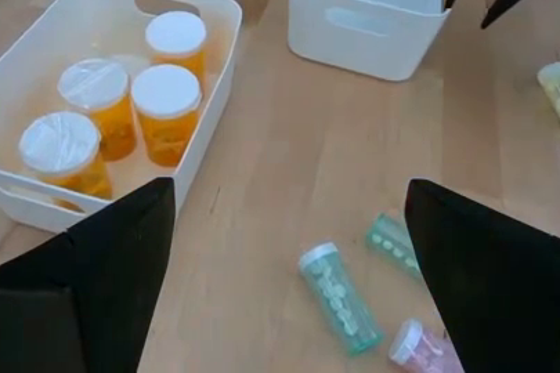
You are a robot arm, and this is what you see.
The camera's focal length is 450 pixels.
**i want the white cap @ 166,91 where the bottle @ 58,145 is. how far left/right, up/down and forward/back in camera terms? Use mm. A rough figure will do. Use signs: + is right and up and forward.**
(-57, -34, -35)

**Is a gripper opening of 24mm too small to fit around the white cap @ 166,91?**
yes

